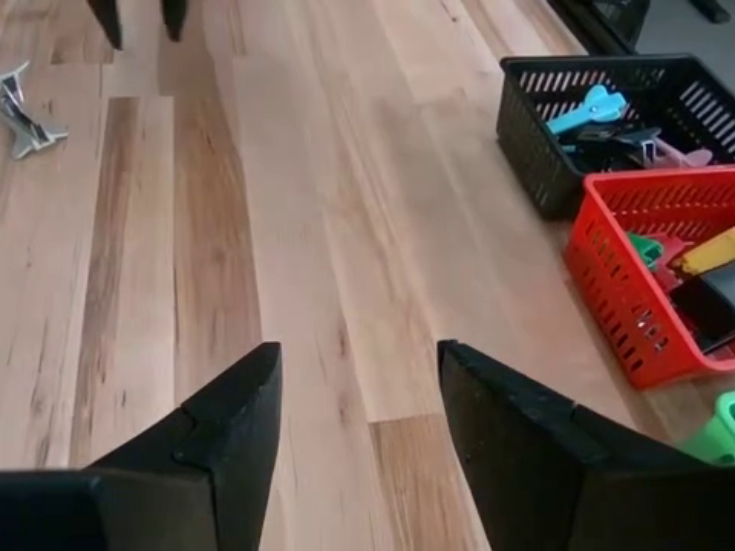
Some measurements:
1. The black stapler-like block - right of the hand or not? (Y/N)
Y
2. Along the gripper's pointing direction, how far is the fingertip plane from the black stapler-like block (mm)?
104
